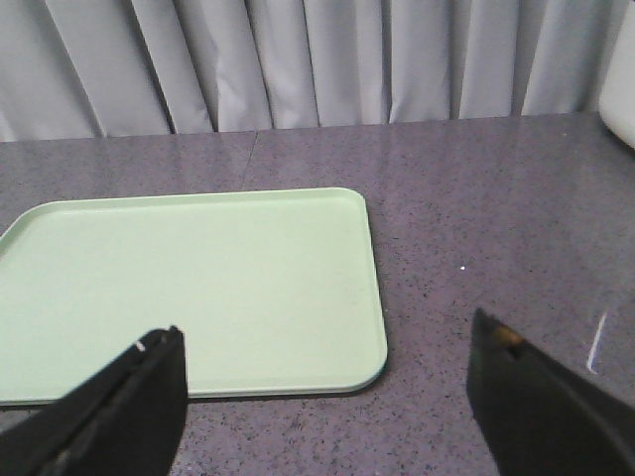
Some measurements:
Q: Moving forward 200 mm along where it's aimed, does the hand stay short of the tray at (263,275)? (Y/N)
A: Y
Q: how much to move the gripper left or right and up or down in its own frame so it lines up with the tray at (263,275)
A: You'd move 52 mm to the left and 127 mm down.
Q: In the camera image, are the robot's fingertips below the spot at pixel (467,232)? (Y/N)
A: Y.
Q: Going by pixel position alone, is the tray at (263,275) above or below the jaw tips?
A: In the shot, the tray at (263,275) is above the jaw tips.
